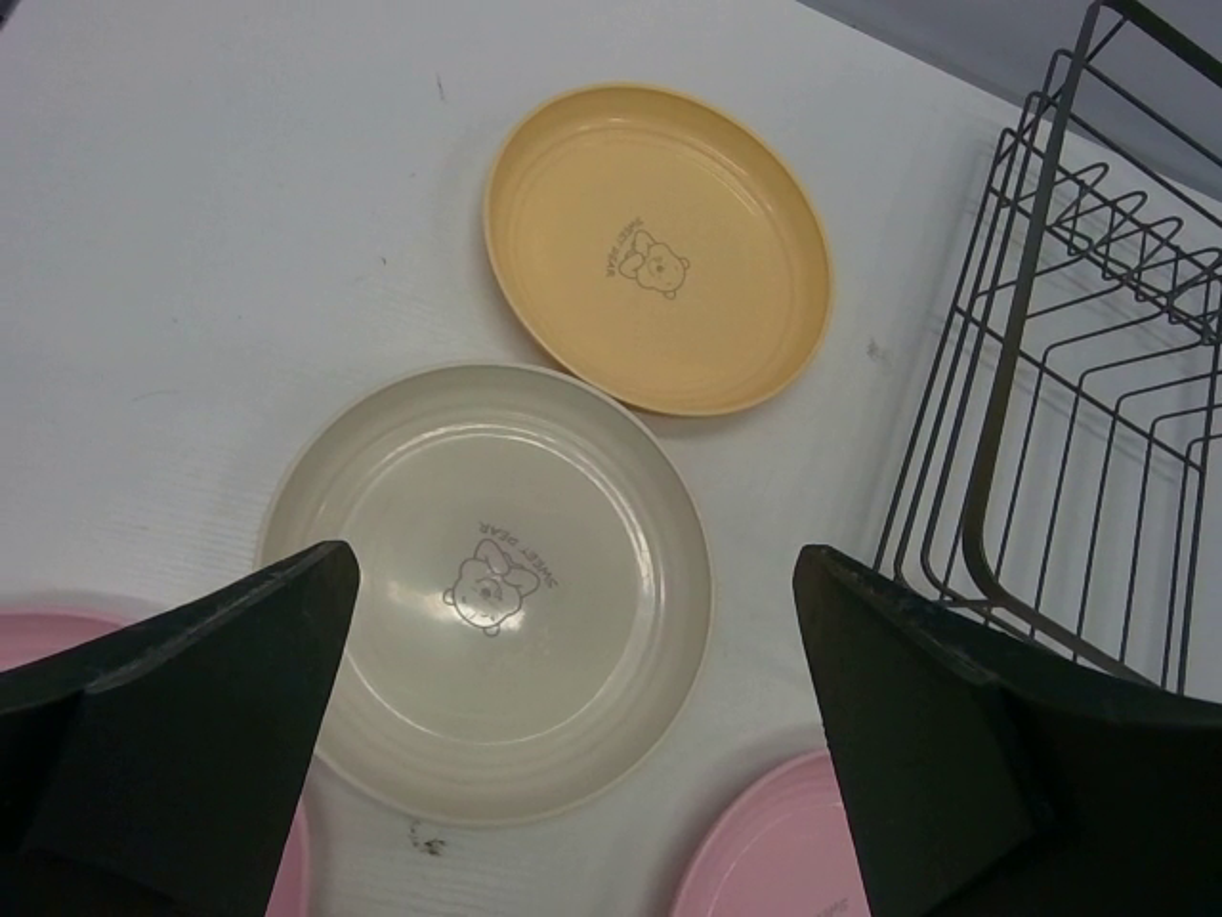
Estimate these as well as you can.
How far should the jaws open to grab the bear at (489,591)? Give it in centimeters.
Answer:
My estimate is 3.3 cm.
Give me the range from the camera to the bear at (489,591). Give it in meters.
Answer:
0.335 m from the camera.
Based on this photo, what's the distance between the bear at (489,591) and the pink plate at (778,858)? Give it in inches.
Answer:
Best guess: 7.1 in.
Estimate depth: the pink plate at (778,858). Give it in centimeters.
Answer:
Its depth is about 34.1 cm.
